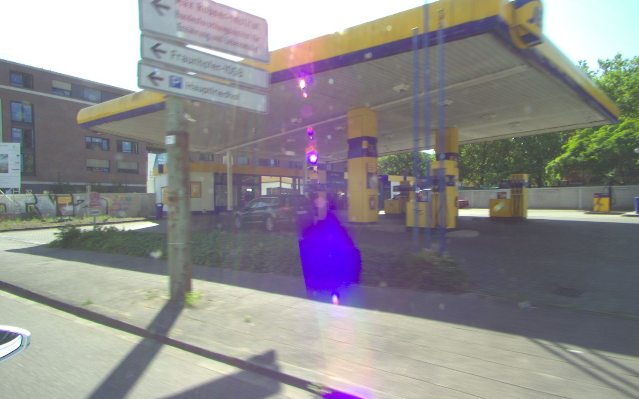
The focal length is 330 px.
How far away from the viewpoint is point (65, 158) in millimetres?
42196

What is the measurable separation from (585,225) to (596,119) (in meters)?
5.66

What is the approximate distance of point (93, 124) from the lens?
15.1m

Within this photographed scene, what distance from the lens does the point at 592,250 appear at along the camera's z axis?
26.7ft

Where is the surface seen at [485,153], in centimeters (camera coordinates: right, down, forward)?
(2324, -703, 4600)

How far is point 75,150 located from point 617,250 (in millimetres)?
53354

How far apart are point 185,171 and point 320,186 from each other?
10812mm

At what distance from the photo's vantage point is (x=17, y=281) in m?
6.13

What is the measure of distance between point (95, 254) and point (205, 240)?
3.49 meters

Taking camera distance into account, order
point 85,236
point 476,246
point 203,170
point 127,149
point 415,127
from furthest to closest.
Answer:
1. point 127,149
2. point 203,170
3. point 85,236
4. point 476,246
5. point 415,127

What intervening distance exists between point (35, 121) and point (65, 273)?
150 ft

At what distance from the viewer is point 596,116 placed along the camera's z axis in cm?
1532

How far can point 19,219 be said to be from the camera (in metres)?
19.2

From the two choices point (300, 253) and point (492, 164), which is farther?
point (492, 164)

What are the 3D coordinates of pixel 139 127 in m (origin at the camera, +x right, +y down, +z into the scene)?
(-8.90, -3.72, 16.16)

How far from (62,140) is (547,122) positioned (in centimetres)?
5141

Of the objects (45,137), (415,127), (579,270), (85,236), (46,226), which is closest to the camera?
(415,127)

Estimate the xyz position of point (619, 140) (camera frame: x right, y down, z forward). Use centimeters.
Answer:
(2442, -512, 2661)

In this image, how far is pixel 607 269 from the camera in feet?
20.4

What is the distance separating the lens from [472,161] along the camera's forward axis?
48.1m

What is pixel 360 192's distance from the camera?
1309cm

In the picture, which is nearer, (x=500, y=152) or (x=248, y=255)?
(x=248, y=255)

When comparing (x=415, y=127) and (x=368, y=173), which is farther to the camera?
(x=368, y=173)
